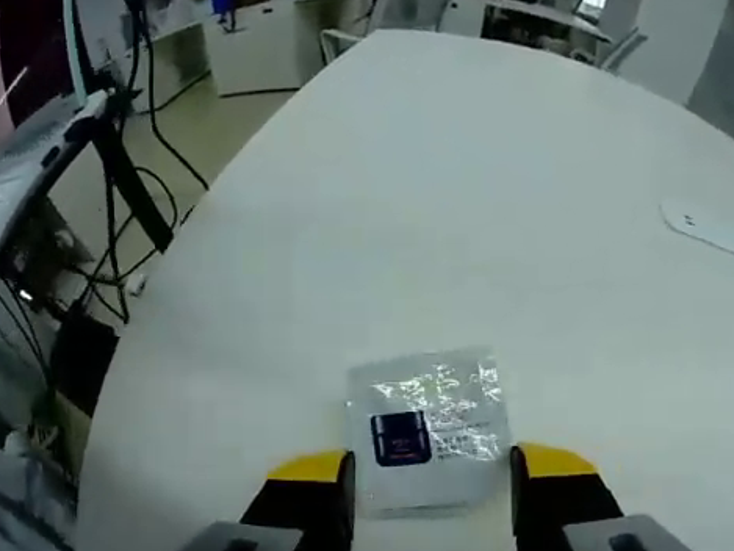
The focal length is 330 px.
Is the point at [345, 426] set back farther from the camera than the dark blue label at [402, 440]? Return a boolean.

true

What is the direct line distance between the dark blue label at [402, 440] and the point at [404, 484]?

1.7 cm

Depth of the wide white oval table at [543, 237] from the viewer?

22.1 cm

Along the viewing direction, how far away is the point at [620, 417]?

13.7 cm

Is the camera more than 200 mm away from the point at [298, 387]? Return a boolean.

false

